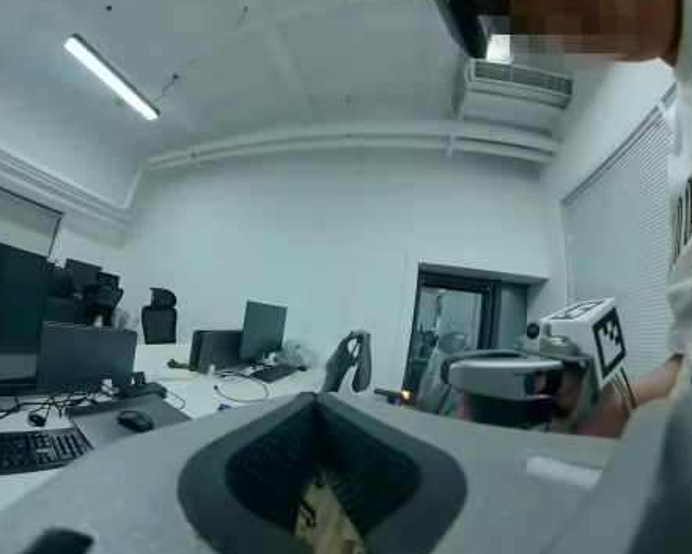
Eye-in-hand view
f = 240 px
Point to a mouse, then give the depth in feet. (x=132, y=422), 1.5 ft
